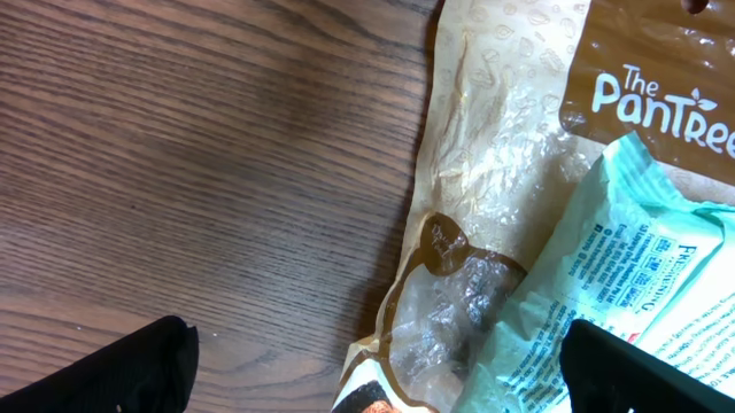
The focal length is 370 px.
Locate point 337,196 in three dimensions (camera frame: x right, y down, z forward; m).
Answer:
(-0.013, -0.005, 0.156)

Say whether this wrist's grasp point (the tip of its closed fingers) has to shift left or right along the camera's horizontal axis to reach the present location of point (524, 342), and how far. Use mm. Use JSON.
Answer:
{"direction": "right", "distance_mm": 48}

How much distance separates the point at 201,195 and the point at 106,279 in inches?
2.68

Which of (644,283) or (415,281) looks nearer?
(644,283)

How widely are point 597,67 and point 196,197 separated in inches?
6.14

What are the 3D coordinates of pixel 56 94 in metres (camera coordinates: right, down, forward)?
(-0.123, -0.045, 0.146)

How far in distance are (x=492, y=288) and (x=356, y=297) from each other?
0.065m

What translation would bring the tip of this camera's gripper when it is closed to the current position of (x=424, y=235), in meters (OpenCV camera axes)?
(0.022, -0.023, 0.044)

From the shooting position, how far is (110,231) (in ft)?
0.544

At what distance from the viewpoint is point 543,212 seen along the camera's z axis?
12.0cm

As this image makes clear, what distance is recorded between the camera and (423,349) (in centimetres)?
15.0

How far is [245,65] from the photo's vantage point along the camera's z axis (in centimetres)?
13.9

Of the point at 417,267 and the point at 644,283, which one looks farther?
the point at 417,267

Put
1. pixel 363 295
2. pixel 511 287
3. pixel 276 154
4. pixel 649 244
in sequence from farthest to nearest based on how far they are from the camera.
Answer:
pixel 363 295, pixel 276 154, pixel 511 287, pixel 649 244

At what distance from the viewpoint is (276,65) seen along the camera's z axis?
139mm

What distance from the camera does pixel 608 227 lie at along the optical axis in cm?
9.2

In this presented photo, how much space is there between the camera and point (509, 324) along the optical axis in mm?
118

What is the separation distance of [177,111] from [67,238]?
84 mm

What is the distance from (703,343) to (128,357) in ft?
0.461

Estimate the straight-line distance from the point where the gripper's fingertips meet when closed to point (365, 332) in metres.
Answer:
0.087

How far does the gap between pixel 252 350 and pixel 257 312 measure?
2.3 cm

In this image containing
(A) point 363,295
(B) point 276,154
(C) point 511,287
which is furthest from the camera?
(A) point 363,295

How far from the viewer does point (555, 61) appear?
0.376ft

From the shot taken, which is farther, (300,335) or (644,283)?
(300,335)

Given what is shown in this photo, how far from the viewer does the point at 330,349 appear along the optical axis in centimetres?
18.3

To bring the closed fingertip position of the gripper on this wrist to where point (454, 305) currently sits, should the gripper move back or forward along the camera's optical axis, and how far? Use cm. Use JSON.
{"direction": "forward", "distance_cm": 4.2}

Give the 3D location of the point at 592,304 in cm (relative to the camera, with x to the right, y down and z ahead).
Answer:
(6.0, 2.6, 9.9)
